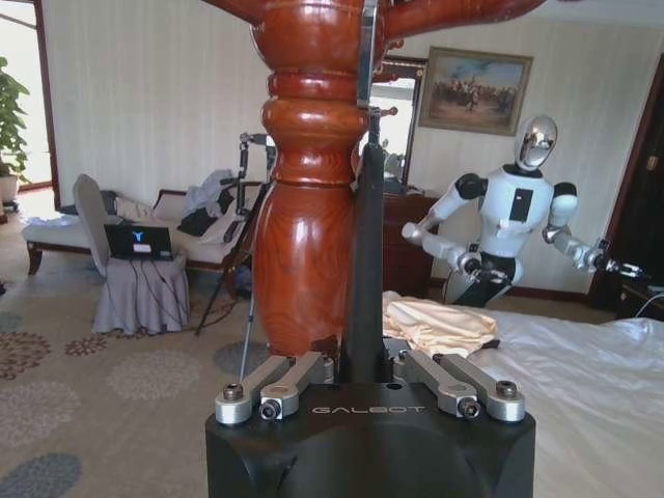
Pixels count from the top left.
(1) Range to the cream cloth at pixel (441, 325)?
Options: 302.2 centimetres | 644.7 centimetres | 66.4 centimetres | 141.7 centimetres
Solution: 141.7 centimetres
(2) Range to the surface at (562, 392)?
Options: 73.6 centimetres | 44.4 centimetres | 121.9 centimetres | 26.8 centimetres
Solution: 121.9 centimetres
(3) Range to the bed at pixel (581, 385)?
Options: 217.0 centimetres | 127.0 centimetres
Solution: 127.0 centimetres
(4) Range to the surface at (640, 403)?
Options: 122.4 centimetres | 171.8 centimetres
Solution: 122.4 centimetres
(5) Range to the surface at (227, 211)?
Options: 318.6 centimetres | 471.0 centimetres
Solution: 318.6 centimetres
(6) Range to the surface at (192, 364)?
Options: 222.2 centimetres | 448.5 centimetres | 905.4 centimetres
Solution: 222.2 centimetres
